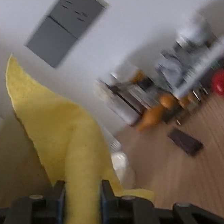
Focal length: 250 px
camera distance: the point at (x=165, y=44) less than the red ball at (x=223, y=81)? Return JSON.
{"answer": false}
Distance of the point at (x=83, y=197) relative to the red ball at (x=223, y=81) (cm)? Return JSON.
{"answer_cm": 25.9}
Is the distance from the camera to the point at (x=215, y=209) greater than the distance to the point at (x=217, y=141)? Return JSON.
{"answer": false}
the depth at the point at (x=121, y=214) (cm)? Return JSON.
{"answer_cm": 9.2}
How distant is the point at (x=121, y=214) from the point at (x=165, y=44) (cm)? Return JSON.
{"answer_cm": 44.6}
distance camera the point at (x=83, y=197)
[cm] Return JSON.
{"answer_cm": 10.7}
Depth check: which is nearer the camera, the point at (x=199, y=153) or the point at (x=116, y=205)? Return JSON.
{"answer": "point at (x=116, y=205)"}
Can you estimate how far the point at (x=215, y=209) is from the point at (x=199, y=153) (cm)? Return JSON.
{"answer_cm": 8.7}
